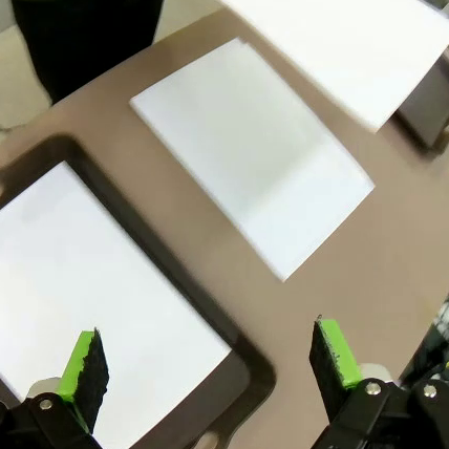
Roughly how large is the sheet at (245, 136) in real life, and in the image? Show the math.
Actual size ≈ 30.8 cm
Edge pixels: (186, 66), (329, 234)
Size in the image = √((329 − 186)² + (234 − 66)²) = 221 px
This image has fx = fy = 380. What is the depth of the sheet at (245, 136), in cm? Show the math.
Distance from the camera = focal length × actual size ÷ size in the image = 380 × 30.8 ÷ 221 = 53.0 cm
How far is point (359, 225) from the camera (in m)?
0.50
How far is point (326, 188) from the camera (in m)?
0.51
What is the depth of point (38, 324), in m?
0.38
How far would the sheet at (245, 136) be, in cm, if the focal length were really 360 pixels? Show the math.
Distance from the camera = focal length × actual size ÷ size in the image = 360 × 30.8 ÷ 221 = 50.2 cm
